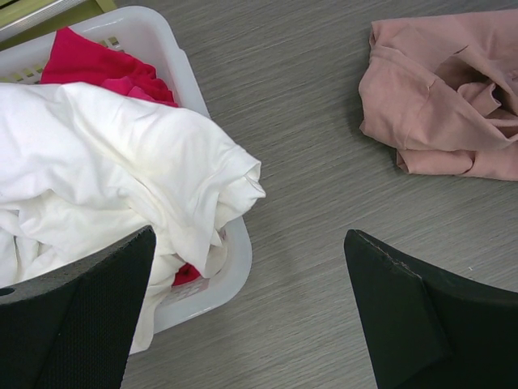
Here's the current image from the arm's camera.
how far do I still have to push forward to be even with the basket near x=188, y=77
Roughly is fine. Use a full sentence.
In the gripper's forward direction, the gap from the tips to the basket near x=188, y=77 measures 6 inches.
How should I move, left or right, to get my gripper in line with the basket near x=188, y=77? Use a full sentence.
Relative to the end effector, the basket near x=188, y=77 falls on the left.
